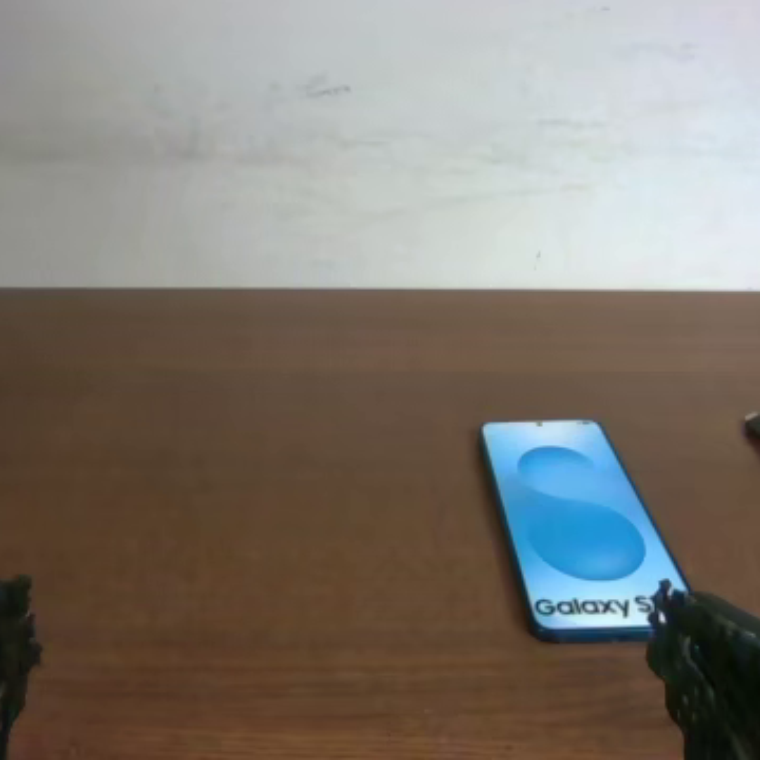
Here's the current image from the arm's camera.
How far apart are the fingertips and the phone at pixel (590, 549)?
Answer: 0.263 m
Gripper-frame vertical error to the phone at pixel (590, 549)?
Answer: down by 0.145 m
